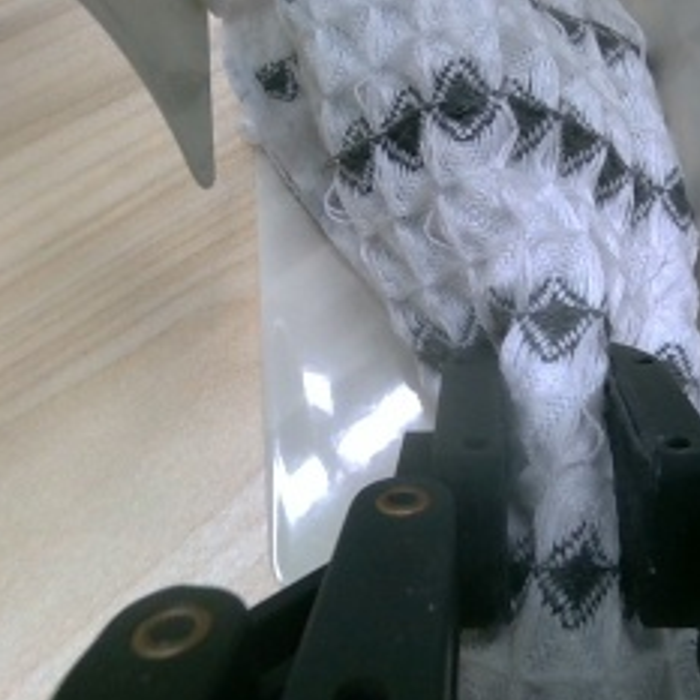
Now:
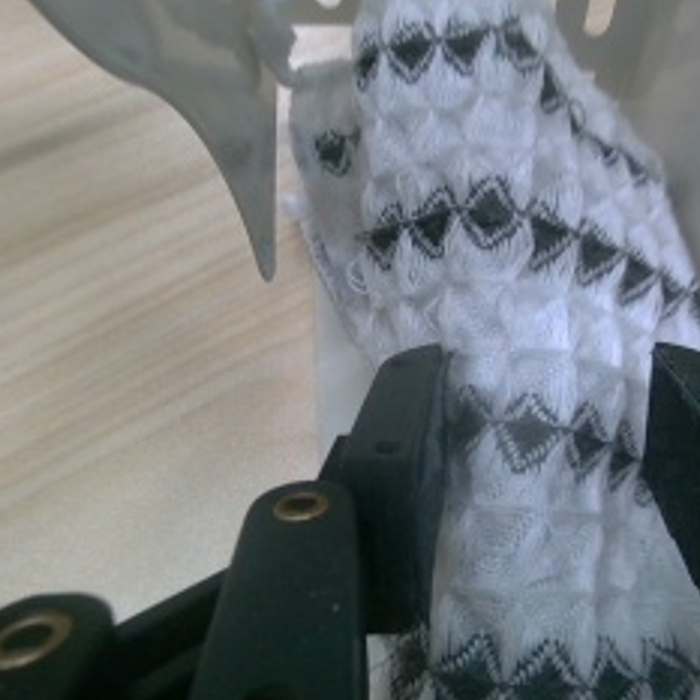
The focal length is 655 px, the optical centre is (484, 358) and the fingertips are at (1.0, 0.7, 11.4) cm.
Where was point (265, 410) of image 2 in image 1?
[228, 334]
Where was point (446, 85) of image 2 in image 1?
out of view
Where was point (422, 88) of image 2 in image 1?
out of view
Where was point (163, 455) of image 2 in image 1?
[122, 387]
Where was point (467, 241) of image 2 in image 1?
[444, 139]
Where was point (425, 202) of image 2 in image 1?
[391, 110]
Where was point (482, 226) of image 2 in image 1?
[457, 118]
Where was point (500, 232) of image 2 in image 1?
[478, 120]
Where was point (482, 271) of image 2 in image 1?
[468, 166]
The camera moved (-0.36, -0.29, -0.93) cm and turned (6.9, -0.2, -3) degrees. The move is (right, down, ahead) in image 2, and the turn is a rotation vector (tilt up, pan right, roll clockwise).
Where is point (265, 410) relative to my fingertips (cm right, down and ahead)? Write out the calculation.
Same point in image 1: (228, 334)
Lens distortion: small
Without the rotation = (228, 334) rotated by (-6.9, 0.2, 3) degrees = (230, 400)
Parallax in x = 230 - 265 = -35 px
Pixels from centre = 230 - 484 = -254 px
Depth = (focal length · move right - pixels from centre · move ahead) / parallax = (655 · (-0.36) - (-254) · (-0.93)) / (-35) = (-235.8 - 236.22) / (-35) = -472.02 / (-35) = 13.5 cm
Right of the camera = (x - centre x) · depth / focal length = (265 - 484) · 13.5 / 655 = -4.5 cm
Down from the camera = (y - centre y) · depth / focal length = (410 - 358) · 13.5 / 655 = 1.1 cm
From the fingertips = (right, down, depth) - fingertips = (-4.5, 1.1, 13.5) - (1.0, 0.7, 11.4) = (-5.5, 0.4, 2.1) cm
Between the fingers? no
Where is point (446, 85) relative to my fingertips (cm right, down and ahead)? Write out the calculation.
Same point in image 1: out of view, so can't triangulate
Estimated depth ≈ 12.5 cm
Right of the camera = (x - centre x) · depth / focal length = (446 - 484) · 12.5 / 655 = -0.7 cm
Down from the camera = (y - centre y) · depth / focal length = (85 - 358) · 12.5 / 655 = -5.2 cm
From the fingertips = (right, down, depth) - fingertips = (-0.7, -5.2, 12.5) - (1.0, 0.7, 11.4) = (-1.7, -5.9, 1.1) cm
Between the fingers? no
